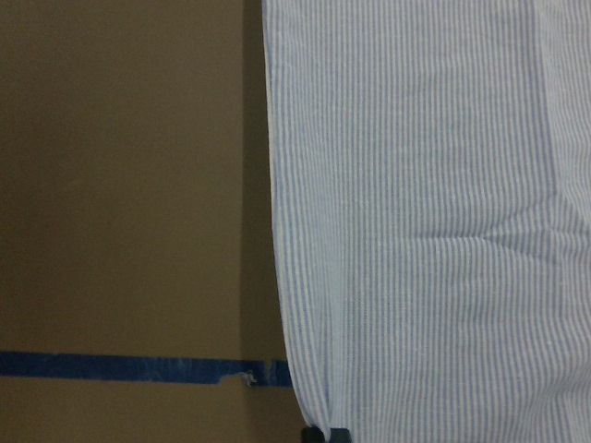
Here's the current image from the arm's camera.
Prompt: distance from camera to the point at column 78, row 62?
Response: 21.6 cm.

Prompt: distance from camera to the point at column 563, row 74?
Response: 23.4 cm.

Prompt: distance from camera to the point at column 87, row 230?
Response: 20.1 cm.

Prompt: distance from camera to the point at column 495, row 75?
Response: 23.0 cm.

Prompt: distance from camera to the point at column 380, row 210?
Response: 21.7 cm.

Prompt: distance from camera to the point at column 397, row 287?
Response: 21.0 cm.

